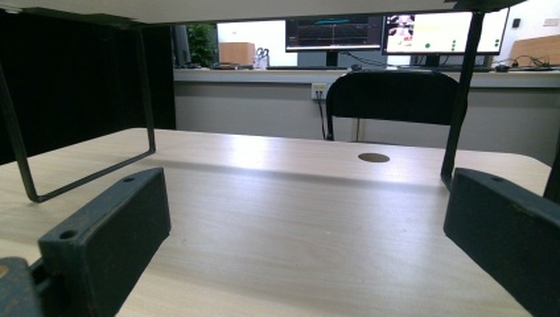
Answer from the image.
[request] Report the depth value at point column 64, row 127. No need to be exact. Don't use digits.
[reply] One hundred twenty-nine centimetres
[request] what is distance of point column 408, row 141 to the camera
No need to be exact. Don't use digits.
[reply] One hundred forty-eight centimetres
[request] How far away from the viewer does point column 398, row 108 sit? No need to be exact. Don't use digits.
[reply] Ninety-five centimetres
